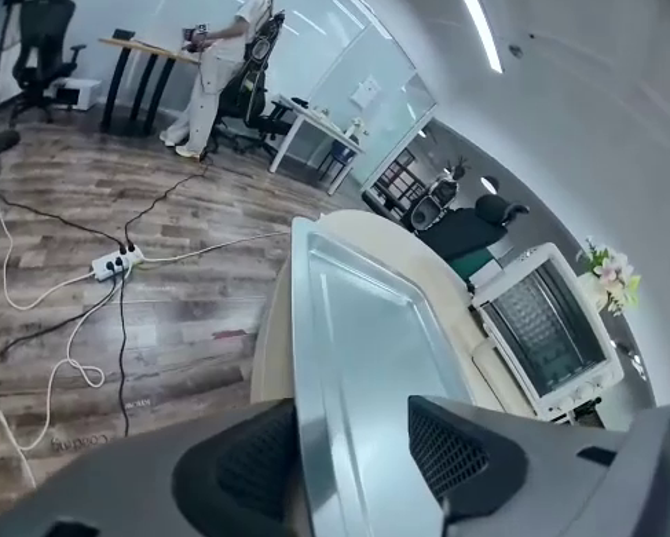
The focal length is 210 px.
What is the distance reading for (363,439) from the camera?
3.82 inches

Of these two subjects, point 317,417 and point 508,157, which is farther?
point 508,157

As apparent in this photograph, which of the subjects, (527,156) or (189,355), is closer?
(189,355)

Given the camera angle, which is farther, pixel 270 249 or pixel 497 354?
pixel 270 249

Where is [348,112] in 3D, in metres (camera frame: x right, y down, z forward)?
(0.177, -2.548, 3.056)

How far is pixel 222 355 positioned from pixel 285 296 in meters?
0.791

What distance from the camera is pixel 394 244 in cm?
42.5

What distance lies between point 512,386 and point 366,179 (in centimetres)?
463.1

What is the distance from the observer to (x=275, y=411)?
0.071 metres

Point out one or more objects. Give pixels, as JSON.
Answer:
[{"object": "wire grid", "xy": [548, 327]}, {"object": "person", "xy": [223, 59]}]

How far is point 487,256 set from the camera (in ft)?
9.327

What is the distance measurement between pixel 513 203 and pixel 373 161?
390.6 centimetres

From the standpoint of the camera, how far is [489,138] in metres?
2.841

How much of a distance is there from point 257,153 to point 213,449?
3.022 m

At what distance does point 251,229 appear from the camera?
141.7cm

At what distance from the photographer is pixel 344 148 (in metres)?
3.052

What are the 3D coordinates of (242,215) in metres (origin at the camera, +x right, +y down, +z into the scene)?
(-0.665, -0.392, 1.466)

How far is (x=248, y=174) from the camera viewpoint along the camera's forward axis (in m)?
1.963
